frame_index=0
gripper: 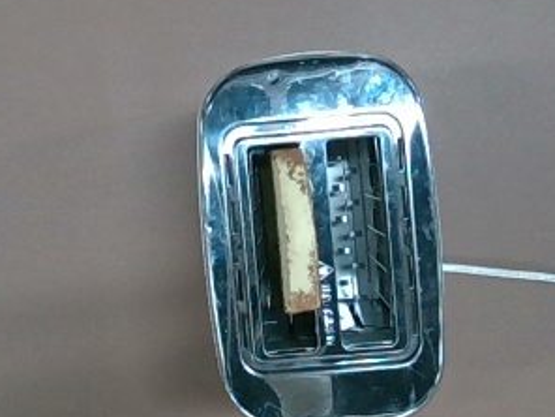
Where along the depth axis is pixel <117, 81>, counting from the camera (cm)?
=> About 65.4 centimeters.
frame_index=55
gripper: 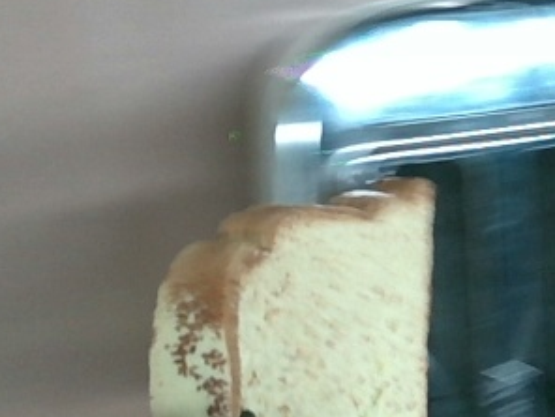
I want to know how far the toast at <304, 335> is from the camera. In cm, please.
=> Somewhere near 18.1 centimeters.
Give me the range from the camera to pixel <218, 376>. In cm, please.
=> Pixel <218, 376> sits about 14.0 centimeters away.
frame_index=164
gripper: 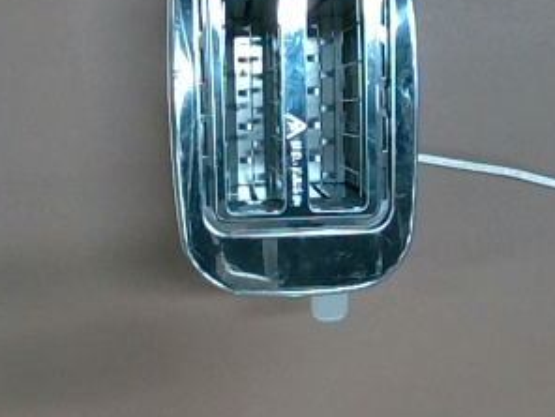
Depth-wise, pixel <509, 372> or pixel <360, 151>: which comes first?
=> The nearer one is pixel <360, 151>.
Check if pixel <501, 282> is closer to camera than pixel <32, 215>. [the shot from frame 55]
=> Yes.
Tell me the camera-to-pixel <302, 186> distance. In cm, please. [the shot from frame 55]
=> About 25.2 centimeters.
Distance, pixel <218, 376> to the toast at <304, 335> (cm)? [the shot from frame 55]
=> roughly 4.5 centimeters
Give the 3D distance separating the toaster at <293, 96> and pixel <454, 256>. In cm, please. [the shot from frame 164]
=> 27.8 centimeters
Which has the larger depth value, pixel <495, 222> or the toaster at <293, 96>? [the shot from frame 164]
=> The farther one is pixel <495, 222>.
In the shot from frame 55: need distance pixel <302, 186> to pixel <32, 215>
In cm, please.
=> Straight line: 23.1 centimeters.
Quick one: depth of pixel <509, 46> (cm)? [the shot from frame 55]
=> Its depth is about 24.6 centimeters.
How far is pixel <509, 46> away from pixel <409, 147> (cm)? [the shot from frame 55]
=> I get 4.7 centimeters.
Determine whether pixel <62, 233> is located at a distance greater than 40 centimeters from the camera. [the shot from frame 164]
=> Yes.
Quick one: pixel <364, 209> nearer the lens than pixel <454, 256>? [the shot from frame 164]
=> Yes.
